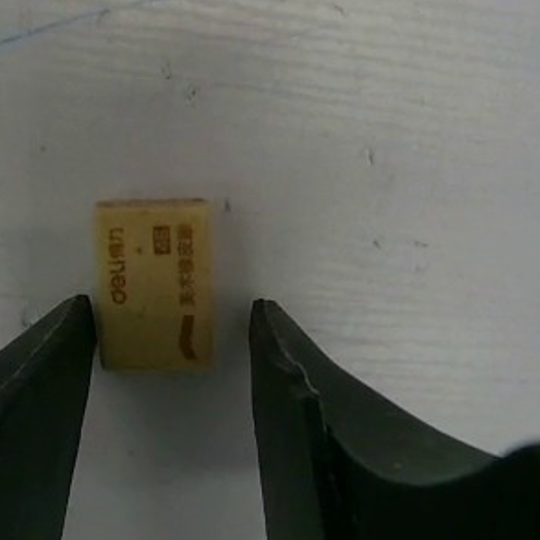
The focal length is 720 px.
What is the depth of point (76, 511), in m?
0.161
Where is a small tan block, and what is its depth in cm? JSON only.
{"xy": [155, 299], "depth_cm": 13.9}
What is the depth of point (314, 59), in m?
0.142
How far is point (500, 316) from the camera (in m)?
0.154
